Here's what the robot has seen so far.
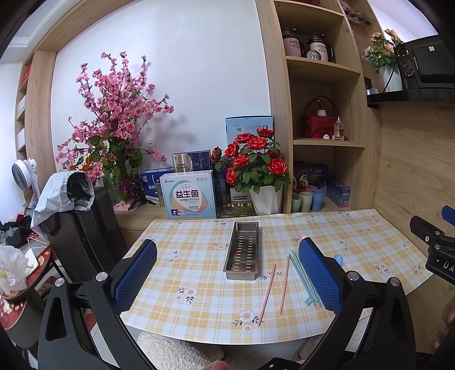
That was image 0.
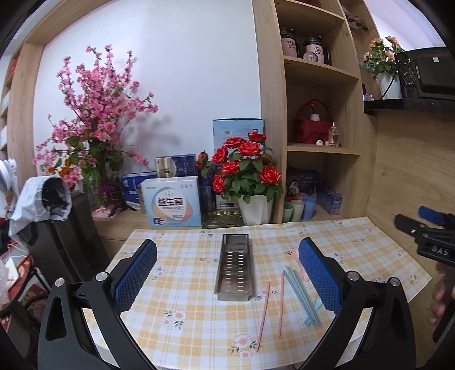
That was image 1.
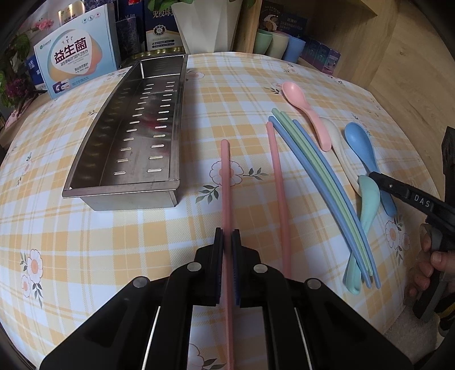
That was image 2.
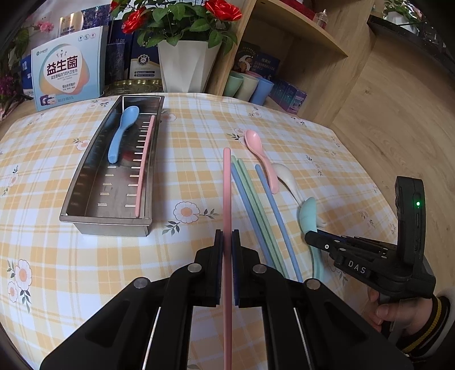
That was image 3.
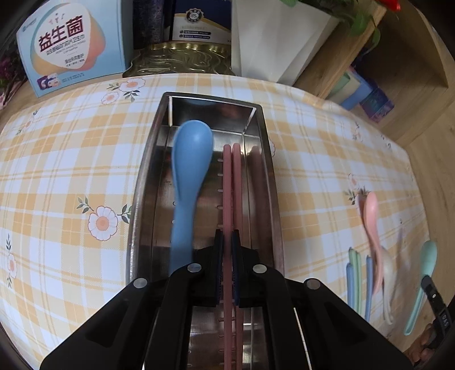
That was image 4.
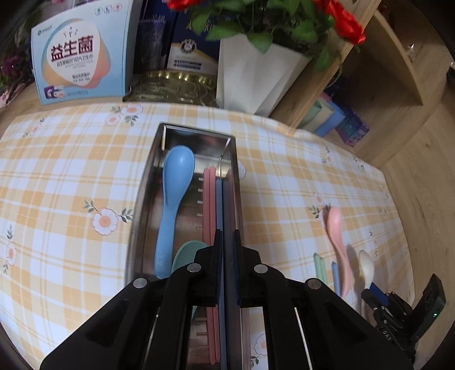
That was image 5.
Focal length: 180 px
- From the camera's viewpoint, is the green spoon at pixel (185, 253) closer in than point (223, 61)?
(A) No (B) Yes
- (B)
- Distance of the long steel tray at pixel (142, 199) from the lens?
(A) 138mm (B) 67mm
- (A)
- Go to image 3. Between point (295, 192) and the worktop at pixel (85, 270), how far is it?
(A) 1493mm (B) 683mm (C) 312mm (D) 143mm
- (C)
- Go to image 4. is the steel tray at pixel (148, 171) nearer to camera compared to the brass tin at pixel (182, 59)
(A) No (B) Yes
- (B)
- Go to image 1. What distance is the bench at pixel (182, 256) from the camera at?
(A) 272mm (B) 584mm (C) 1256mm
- (B)
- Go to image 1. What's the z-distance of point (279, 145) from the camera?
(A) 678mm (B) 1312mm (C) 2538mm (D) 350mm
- (A)
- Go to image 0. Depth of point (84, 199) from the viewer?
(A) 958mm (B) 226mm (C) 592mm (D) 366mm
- (C)
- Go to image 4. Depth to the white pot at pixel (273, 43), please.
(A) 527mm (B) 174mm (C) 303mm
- (B)
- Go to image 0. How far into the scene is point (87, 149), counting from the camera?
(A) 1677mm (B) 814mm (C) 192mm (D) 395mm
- (B)
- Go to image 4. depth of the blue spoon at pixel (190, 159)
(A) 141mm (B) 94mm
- (A)
